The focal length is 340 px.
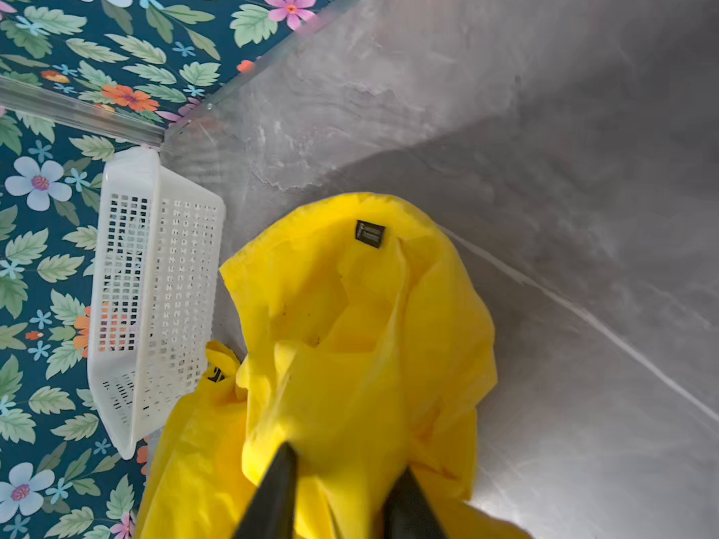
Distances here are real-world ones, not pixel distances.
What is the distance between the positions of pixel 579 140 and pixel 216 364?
0.416 m

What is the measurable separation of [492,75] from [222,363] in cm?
39.4

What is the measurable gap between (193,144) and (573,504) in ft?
1.990

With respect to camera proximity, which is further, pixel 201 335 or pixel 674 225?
pixel 201 335

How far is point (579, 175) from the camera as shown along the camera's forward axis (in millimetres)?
199

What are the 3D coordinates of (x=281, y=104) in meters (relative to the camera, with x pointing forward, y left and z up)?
(0.383, 0.090, 0.179)

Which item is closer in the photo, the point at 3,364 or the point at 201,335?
the point at 201,335

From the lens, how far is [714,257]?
6.51 inches

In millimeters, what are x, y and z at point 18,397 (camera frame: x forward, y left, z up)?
(552, 595, -209)

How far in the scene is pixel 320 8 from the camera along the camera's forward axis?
0.369m

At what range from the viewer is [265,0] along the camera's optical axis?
0.358m

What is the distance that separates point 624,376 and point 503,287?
0.071m

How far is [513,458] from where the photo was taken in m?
0.217

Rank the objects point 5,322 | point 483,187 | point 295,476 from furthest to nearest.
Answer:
1. point 5,322
2. point 483,187
3. point 295,476

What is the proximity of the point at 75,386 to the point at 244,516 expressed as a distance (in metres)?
0.771

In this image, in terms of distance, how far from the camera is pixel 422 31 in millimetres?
267

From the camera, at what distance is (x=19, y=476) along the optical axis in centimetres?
55.5

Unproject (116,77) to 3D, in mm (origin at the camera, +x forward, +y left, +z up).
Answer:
(497, 381, 281)

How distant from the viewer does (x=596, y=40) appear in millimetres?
196

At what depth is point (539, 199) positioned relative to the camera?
211 mm

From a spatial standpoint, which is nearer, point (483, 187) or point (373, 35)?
point (483, 187)

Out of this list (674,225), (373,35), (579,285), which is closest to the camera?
(674,225)
